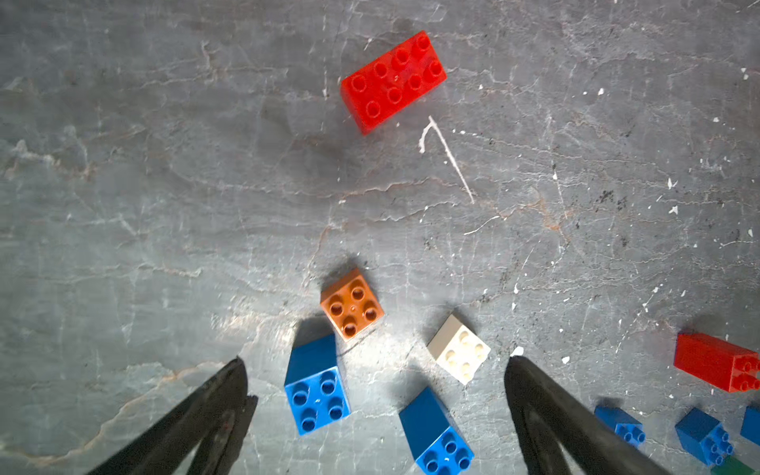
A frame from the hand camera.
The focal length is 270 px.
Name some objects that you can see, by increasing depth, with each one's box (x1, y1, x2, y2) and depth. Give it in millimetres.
1. blue toy brick: [285, 334, 351, 436]; 156 mm
2. red toy brick: [341, 31, 447, 135]; 168 mm
3. blue toy brick: [399, 388, 474, 475]; 173 mm
4. orange toy brick: [321, 268, 384, 341]; 174 mm
5. white toy brick: [428, 315, 490, 385]; 192 mm

